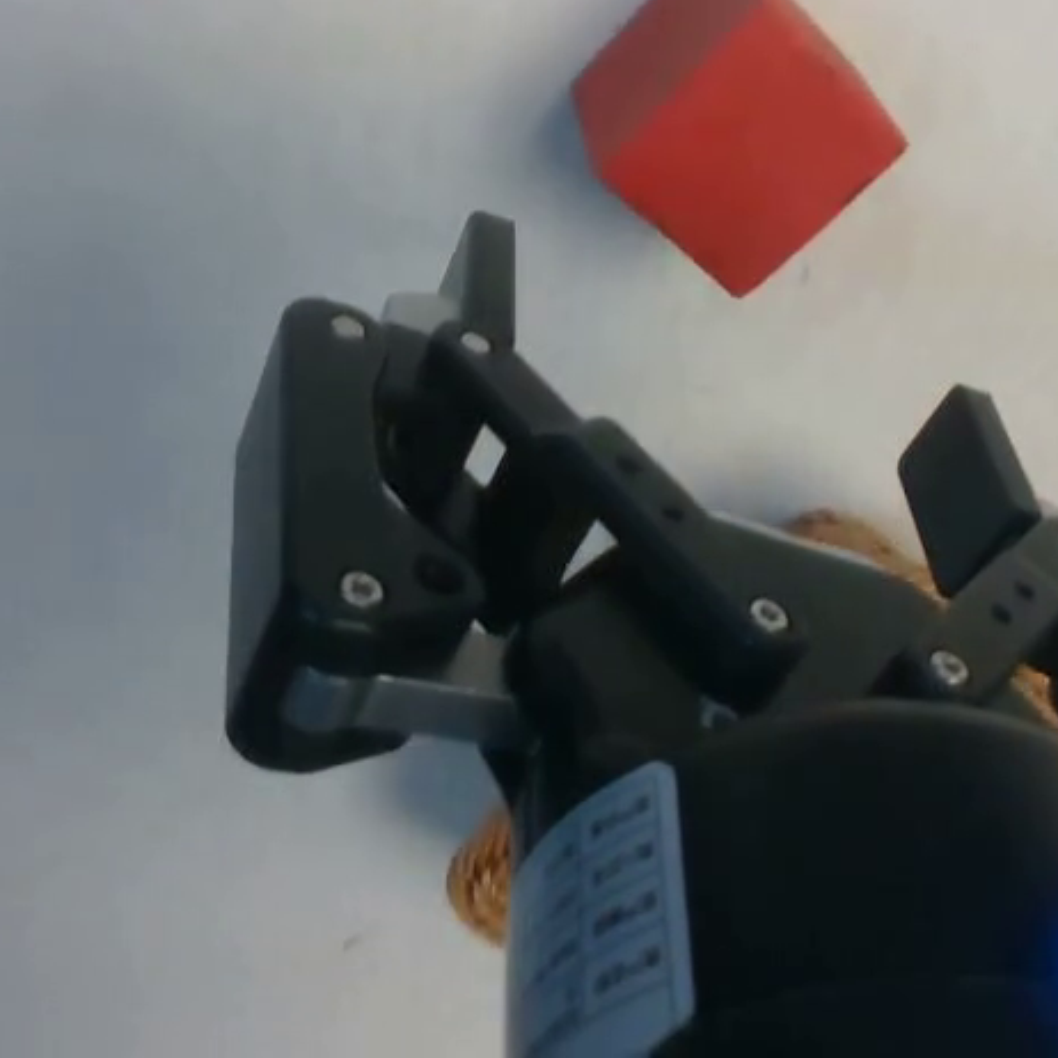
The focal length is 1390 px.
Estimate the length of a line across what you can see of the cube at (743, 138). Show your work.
Real size ≈ 6.7 cm
Edge pixels: (631, 18), (825, 226)
Apparent size = √((825 - 631)² + (226 - 18)²) = 284 px
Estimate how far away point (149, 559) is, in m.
0.414
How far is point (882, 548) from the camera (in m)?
0.393
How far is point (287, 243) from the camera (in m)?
0.356
